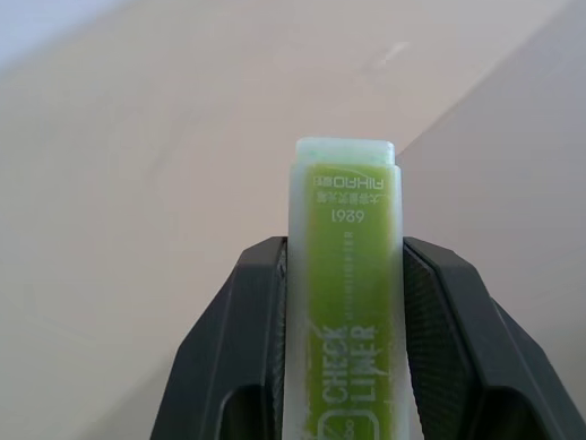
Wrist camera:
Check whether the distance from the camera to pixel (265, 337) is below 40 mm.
Nope.

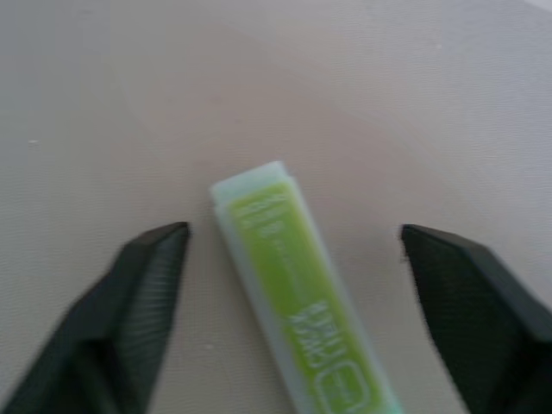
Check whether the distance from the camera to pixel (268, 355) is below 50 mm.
Nope.

